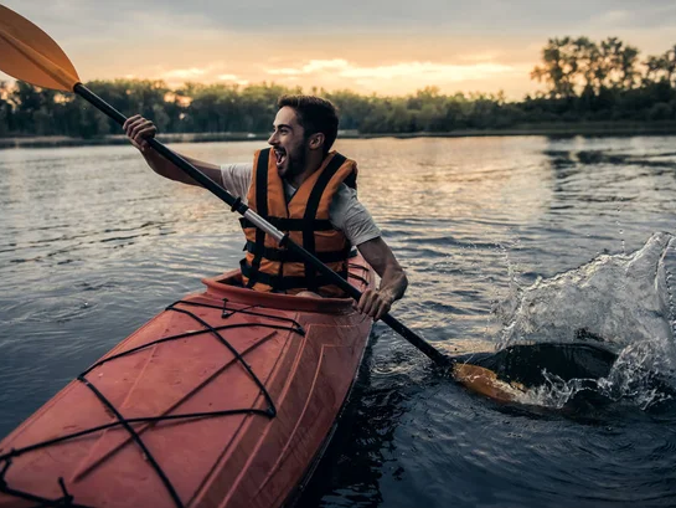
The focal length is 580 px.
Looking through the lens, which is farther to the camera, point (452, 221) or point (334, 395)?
point (452, 221)

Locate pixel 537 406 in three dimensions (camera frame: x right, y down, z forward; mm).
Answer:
(1439, 1099, 4216)

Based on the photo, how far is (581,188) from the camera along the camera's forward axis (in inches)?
655

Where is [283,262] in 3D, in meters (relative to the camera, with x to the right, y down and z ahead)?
(-0.38, 0.06, 4.05)

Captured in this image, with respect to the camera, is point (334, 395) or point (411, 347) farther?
point (411, 347)

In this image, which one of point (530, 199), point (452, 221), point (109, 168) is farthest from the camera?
point (109, 168)

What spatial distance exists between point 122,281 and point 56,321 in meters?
1.65

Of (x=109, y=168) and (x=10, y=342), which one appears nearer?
(x=10, y=342)

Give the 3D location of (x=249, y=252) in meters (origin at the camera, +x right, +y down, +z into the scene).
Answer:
(-0.64, -0.01, 4.23)

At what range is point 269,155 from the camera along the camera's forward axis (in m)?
4.03

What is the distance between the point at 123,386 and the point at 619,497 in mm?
2697

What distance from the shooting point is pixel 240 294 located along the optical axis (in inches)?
151

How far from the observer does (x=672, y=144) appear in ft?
117

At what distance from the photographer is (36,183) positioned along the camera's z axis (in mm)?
21691

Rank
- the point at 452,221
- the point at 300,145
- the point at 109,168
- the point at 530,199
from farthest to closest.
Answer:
the point at 109,168, the point at 530,199, the point at 452,221, the point at 300,145

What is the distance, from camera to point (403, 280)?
3991 millimetres

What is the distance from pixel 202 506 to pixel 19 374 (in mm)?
3432

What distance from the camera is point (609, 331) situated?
545cm

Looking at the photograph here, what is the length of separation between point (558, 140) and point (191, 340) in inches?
2148

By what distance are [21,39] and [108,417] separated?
3.29m

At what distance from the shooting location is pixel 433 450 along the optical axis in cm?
378

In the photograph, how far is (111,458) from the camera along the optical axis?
93.7 inches

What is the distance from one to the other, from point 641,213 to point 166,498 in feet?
39.9
